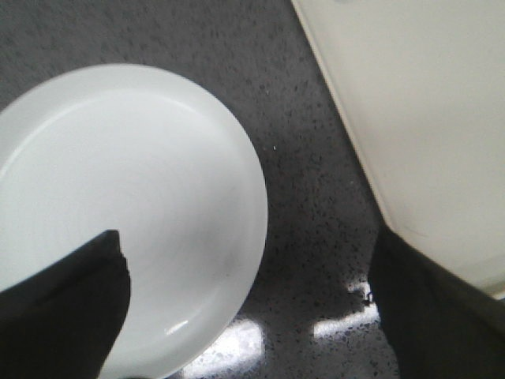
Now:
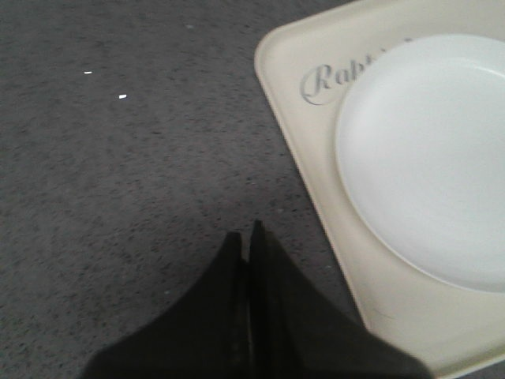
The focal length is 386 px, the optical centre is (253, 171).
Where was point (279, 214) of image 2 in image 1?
[297, 125]
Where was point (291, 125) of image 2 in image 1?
[312, 25]
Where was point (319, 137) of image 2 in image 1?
[345, 38]
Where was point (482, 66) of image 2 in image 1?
out of view
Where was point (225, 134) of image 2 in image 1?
[235, 37]
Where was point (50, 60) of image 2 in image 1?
out of view
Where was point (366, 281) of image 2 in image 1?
[396, 197]
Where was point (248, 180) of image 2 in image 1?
[262, 88]
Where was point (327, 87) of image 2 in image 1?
out of view
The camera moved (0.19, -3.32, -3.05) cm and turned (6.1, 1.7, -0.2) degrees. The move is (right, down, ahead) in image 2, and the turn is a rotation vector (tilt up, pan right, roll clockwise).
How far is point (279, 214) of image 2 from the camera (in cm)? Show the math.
In image 1: (297, 125)
Lens distortion: small
Without the rotation = (297, 125) rotated by (-6.1, -1.7, 0.2) degrees = (285, 167)
Shift in y = 167 - 214 = -47 px
Pixels from centre = 167 - 171 = -4 px
Depth = (focal length * move down - pixels from centre * move ahead) / shift = (386 * (-3.32) - (-4) * (-3.05)) / (-47) = (-1281.52 - 12.2) / (-47) = -1293.72 / (-47) = 27.5 cm
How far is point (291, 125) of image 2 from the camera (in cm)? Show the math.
In image 1: (312, 25)
Lens distortion: small
Without the rotation = (312, 25) rotated by (-6.1, -1.7, 0.2) degrees = (299, 71)
Shift in y = 71 - 125 = -54 px
Pixels from centre = 71 - 171 = -100 px
Depth = (focal length * move down - pixels from centre * move ahead) / shift = (386 * (-3.32) - (-100) * (-3.05)) / (-54) = (-1281.52 - 305) / (-54) = -1586.52 / (-54) = 29.4 cm
